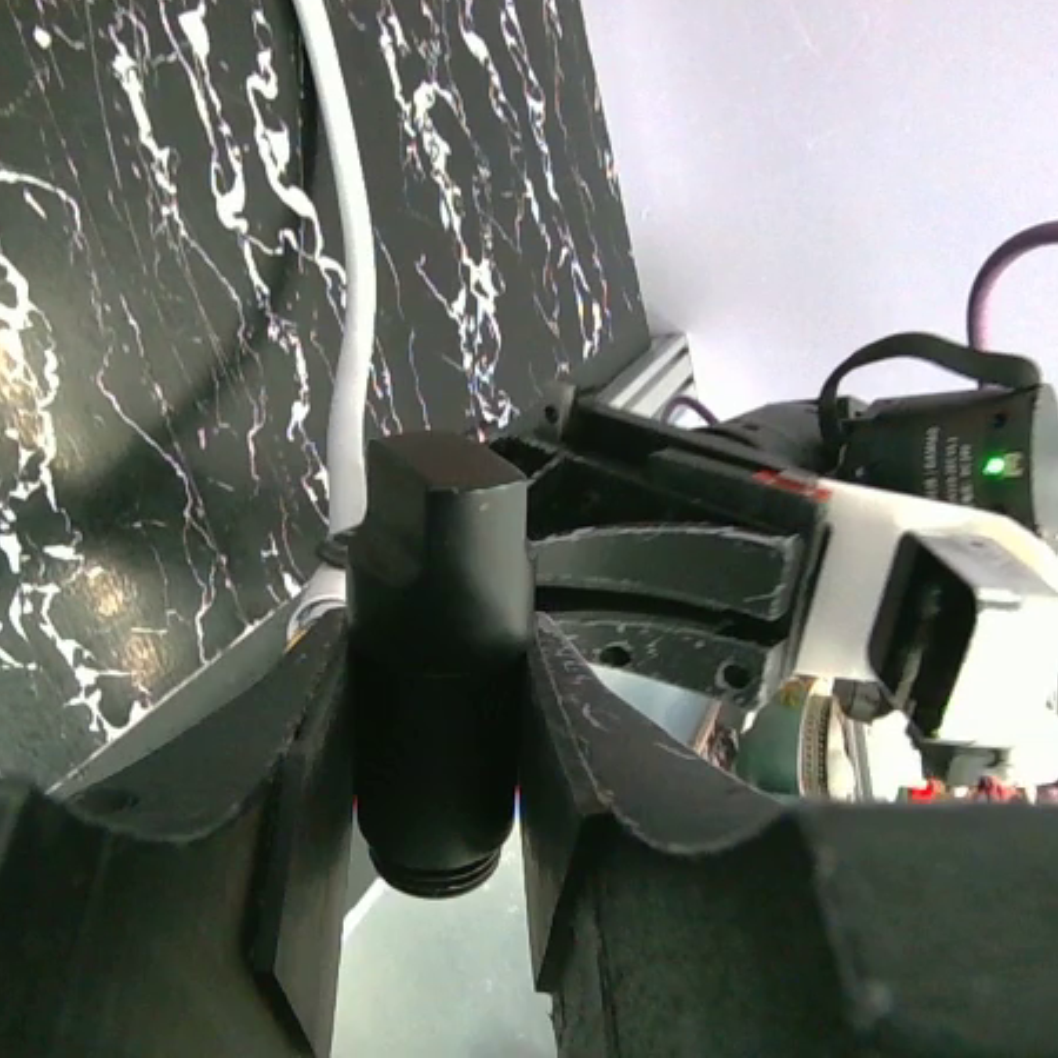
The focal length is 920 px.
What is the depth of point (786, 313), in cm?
80.7
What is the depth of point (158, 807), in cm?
6.9
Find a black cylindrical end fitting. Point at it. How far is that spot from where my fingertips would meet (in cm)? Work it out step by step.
Where the fingertips would meet: at (433, 621), depth ≈ 14.9 cm
Black cylindrical end fitting: at (438, 558), depth ≈ 11.6 cm
Forward = object depth - fingertip depth = 11.6 - 14.9 = -3.3 cm
Right of the fingertips ≈ 0.1 cm
Down from the fingertips ≈ -1.2 cm
Total distance = √(forward² + right² + down²) = √((-3.3)² + 0.1² + (-1.2)²) = 3.5 cm
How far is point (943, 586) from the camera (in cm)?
21.6
